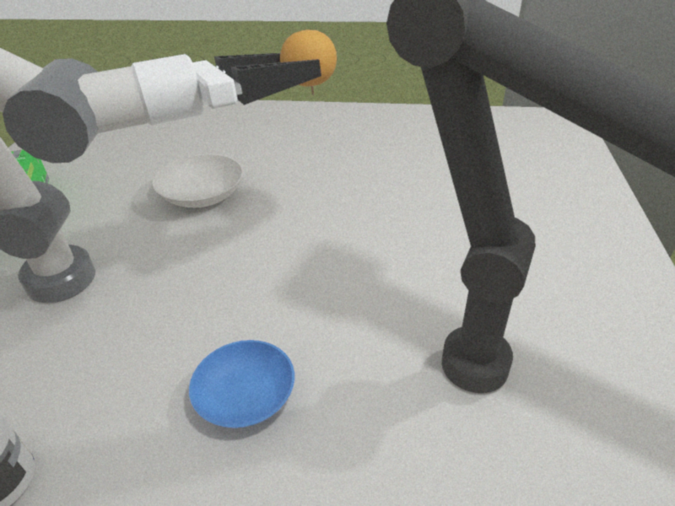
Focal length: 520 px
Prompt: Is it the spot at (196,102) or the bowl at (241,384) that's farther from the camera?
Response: The bowl at (241,384) is deeper.

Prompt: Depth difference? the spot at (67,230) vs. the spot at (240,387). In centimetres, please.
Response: The spot at (67,230) is farther by 24.9 cm.

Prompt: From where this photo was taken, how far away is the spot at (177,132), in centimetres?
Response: Depth: 109.5 cm.

